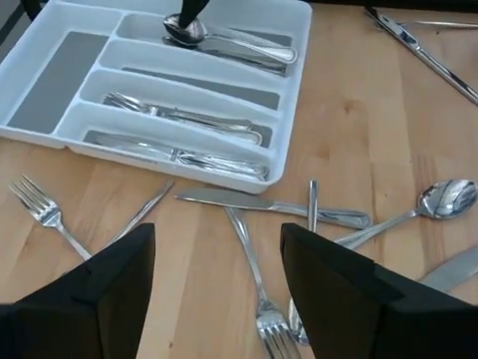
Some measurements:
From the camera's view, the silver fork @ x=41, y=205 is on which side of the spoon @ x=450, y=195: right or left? Left.
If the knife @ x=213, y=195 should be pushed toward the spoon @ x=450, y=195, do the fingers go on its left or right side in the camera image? Left.
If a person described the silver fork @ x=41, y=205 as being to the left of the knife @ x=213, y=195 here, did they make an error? No.
